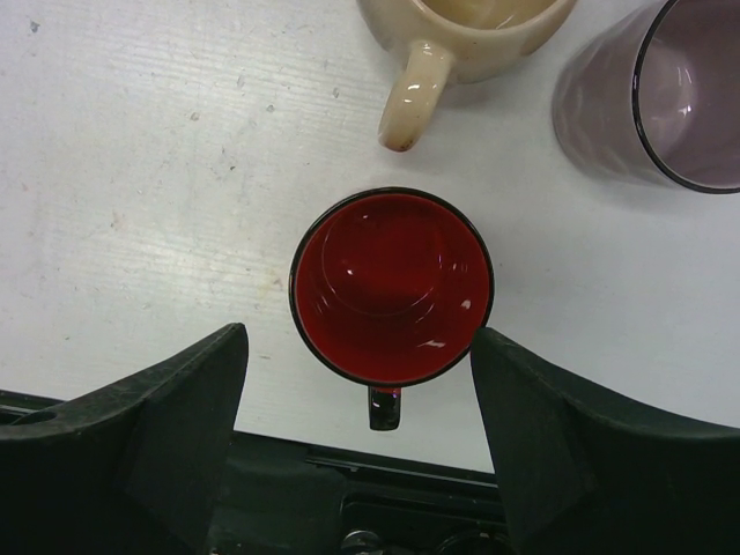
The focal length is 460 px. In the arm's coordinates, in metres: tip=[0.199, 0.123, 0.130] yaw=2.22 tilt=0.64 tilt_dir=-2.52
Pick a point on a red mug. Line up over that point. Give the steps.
Red mug: pixel (391, 271)
Going straight down, the gripper lands at: (357, 260)
Offset right in the image: about 0.020 m
Offset up in the image: about -0.007 m
Image right, in the arm's axes = (cos(yaw), sin(yaw)) = (cos(2.22), sin(2.22)) = (-0.605, 0.797)
Image up, in the arm's axes = (-sin(yaw), cos(yaw)) = (-0.797, -0.605)
Move = offset right * image right + offset up * image up = 0.020 * (-0.605, 0.797) + (-0.007) * (-0.797, -0.605) = (-0.007, 0.020) m
Goal = tip + move = (0.199, 0.123) + (-0.007, 0.020) = (0.192, 0.143) m
Length of the move = sqrt((-0.007)^2 + 0.020^2) = 0.021 m
Lined up to begin with (within 0.02 m)? 0.021 >= 0.02, so no
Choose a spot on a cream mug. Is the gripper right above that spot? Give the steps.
Cream mug: pixel (456, 41)
Going straight down, the gripper lands at: (357, 260)
Offset right in the image: about 0.038 m
Offset up in the image: about 0.101 m
Image right, in the arm's axes = (cos(yaw), sin(yaw)) = (cos(2.22), sin(2.22)) = (-0.605, 0.797)
Image up, in the arm's axes = (-sin(yaw), cos(yaw)) = (-0.797, -0.605)
Move = offset right * image right + offset up * image up = 0.038 * (-0.605, 0.797) + 0.101 * (-0.797, -0.605) = (-0.103, -0.031) m
Goal = tip + move = (0.199, 0.123) + (-0.103, -0.031) = (0.096, 0.092) m
Length of the move = sqrt((-0.103)^2 + (-0.031)^2) = 0.108 m
Lined up (within 0.02 m)? 0.108 >= 0.02, so no
